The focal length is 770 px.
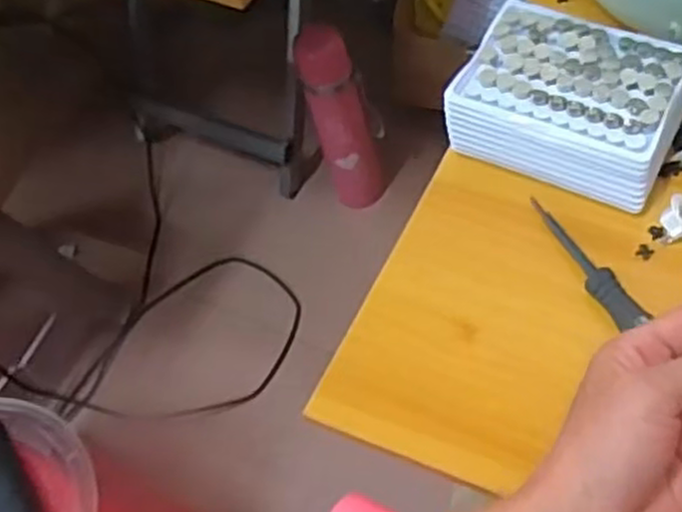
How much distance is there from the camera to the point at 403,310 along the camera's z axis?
43.7 cm

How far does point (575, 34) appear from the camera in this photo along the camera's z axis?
45.0 centimetres

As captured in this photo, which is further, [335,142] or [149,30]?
[149,30]

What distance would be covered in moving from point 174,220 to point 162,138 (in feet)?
0.411

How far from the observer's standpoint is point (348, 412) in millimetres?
413

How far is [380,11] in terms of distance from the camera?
1.107m

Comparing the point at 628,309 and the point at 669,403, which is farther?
the point at 628,309

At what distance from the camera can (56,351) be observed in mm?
960

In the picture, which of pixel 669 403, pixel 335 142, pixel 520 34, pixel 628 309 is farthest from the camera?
pixel 335 142

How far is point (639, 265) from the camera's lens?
423 mm

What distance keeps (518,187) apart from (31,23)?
2.560ft

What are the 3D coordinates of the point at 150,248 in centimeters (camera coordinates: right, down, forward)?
(-23.6, -1.1, 106.7)

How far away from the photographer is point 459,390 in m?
0.410

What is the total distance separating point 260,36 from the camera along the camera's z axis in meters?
0.965

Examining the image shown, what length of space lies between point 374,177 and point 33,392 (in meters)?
0.451

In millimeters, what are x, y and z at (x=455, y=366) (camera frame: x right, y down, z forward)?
(64, 61, 417)

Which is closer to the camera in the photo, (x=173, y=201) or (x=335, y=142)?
(x=335, y=142)

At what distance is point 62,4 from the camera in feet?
3.469

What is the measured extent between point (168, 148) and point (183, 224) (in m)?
0.119

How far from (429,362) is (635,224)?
149mm

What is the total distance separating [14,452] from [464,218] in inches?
16.60

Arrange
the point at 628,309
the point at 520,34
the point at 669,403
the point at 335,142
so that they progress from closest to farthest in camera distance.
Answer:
the point at 669,403, the point at 628,309, the point at 520,34, the point at 335,142

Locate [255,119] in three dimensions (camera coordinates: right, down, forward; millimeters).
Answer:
(-100, -176, 1023)
